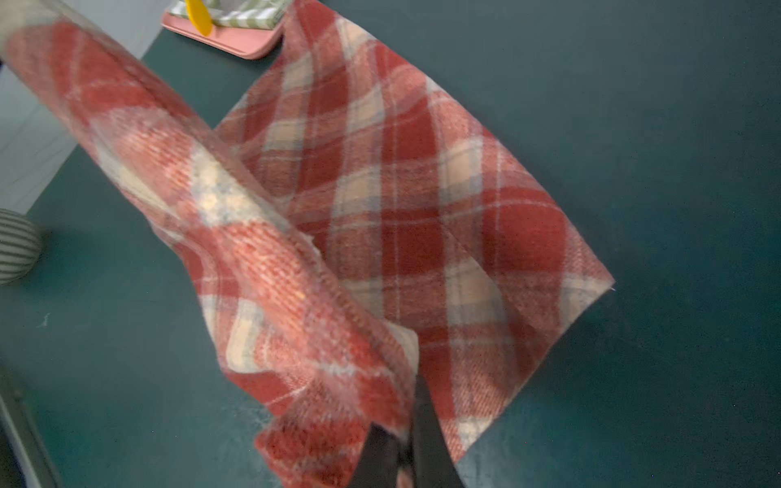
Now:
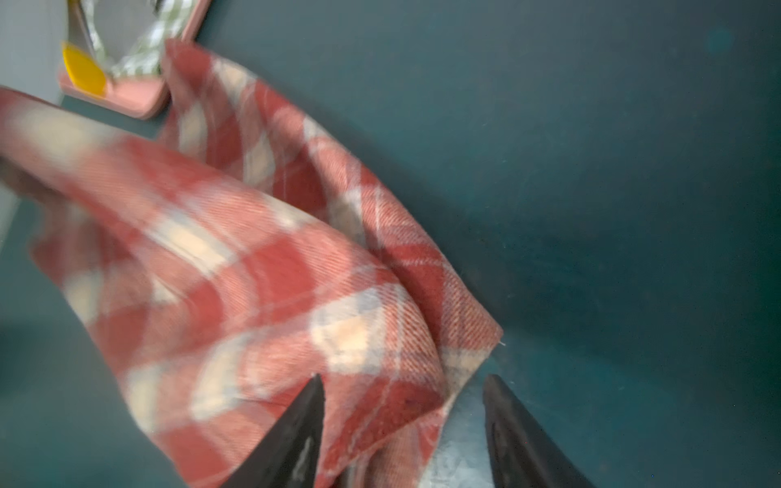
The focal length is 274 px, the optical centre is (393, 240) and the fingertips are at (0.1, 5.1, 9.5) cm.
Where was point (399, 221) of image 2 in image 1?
[521, 170]
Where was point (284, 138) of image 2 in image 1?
[401, 91]
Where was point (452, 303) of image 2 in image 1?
[574, 241]
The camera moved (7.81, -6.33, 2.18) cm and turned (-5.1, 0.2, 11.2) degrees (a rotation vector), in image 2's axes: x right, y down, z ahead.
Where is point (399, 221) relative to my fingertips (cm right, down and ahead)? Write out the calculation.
In image 1: (521, 170)
Lens distortion: small
Corrected for the turn = (521, 170) rotated by (5.1, -0.2, -11.2) degrees = (505, 119)
Shift in x = 505 − 399 = 106 px
Pixels from centre = 505 − 393 = 112 px
Depth = (focal length × move right − pixels from centre × move ahead) ÷ shift = (274 × 7.81 − 112 × 2.18) ÷ 106 = (2139.94 − 244.16) ÷ 106 = 1895.78 ÷ 106 = 17.9 cm
Right of the camera = (x − centre x) × depth ÷ focal length = (399 − 393) × 17.9 ÷ 274 = 0.4 cm
Down from the camera = (y − centre y) × depth ÷ focal length = (221 − 240) × 17.9 ÷ 274 = -1.2 cm
From the fingertips = (right, down, depth) − fingertips = (0.4, -1.2, 17.9) − (0.1, 5.1, 9.5) = (0.3, -6.3, 8.4) cm
Between the fingers? no
